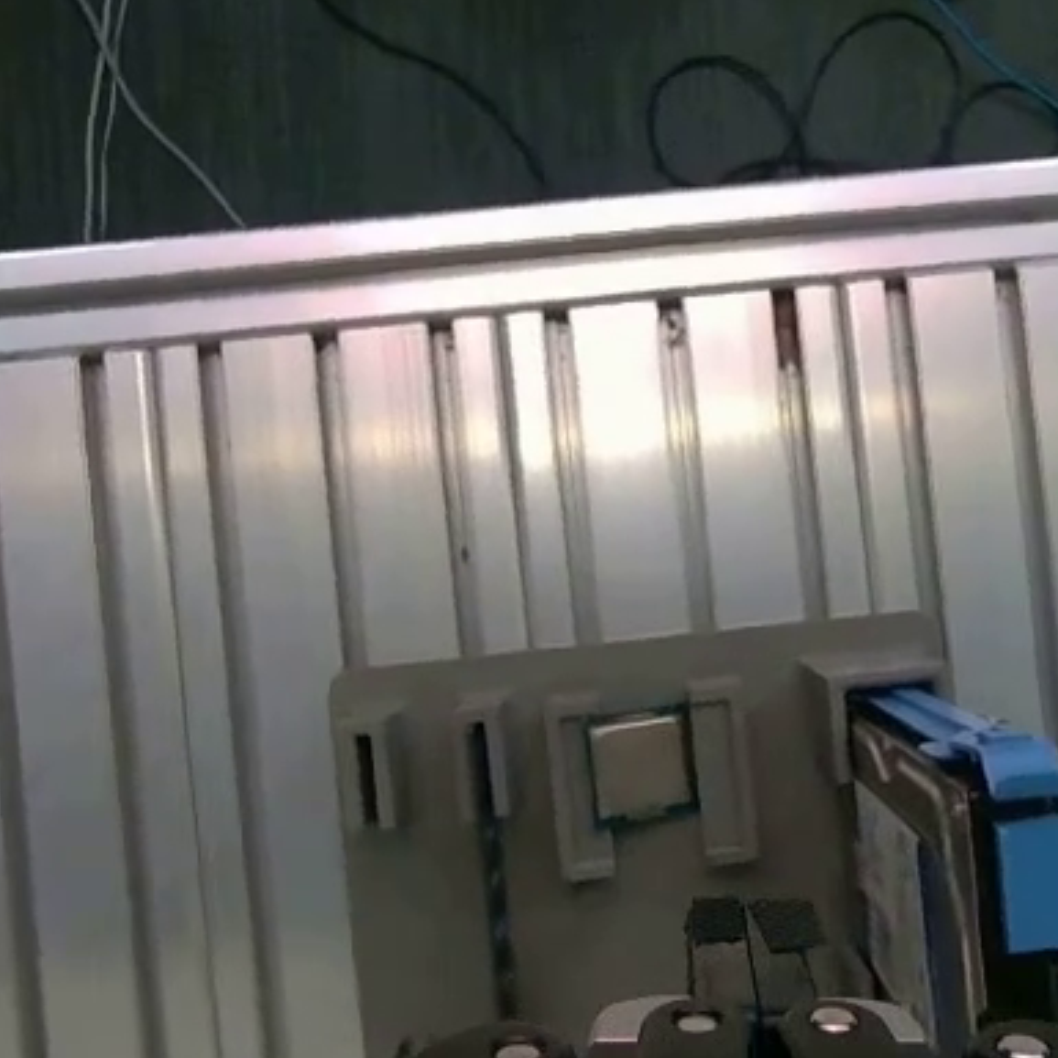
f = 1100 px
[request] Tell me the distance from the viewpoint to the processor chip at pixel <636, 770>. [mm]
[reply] The camera is 358 mm from the processor chip at pixel <636, 770>.
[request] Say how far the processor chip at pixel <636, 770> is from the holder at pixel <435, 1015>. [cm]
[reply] Just about 10.6 cm.
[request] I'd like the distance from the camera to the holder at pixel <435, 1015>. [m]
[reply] Roughly 0.360 m from the viewpoint.
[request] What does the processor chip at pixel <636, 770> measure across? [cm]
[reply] Somewhere near 3.1 cm.
